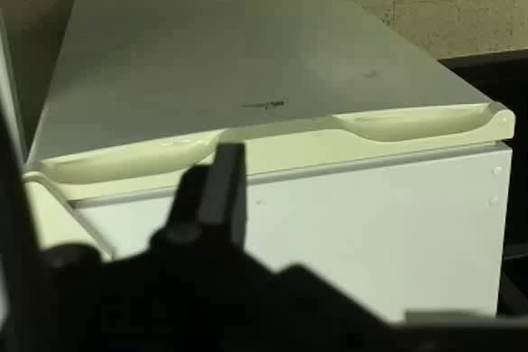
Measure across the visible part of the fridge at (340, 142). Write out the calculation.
True size ≈ 52.8 cm
Opposite edges: (51, 79), (508, 180)
Size in the image = √((508 − 51)² + (180 − 79)²) = 468 px
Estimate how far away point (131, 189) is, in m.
0.606
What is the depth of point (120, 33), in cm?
95.8
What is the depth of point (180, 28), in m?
0.972
